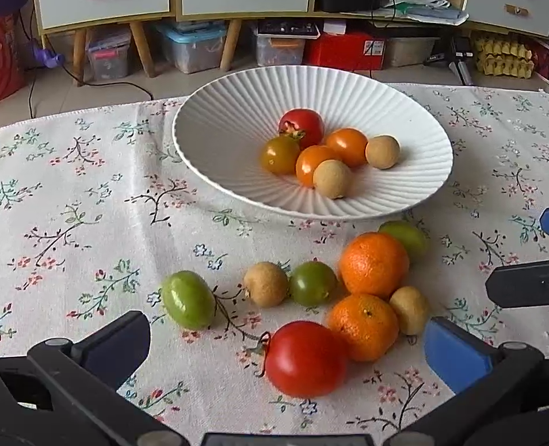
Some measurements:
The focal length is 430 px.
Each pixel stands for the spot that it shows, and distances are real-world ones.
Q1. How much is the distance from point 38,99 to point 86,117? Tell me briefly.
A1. Estimated: 0.870m.

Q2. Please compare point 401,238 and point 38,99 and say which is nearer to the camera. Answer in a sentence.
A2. Point 401,238 is closer to the camera.

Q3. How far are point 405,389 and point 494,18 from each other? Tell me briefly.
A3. roughly 1.451m

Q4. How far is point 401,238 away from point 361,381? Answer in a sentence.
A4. The distance is about 0.092m.

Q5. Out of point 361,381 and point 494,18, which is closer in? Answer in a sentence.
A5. Point 361,381 is in front.

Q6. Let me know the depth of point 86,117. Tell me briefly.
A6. 0.379m from the camera.

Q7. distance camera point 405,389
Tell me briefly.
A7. Close to 0.206m.

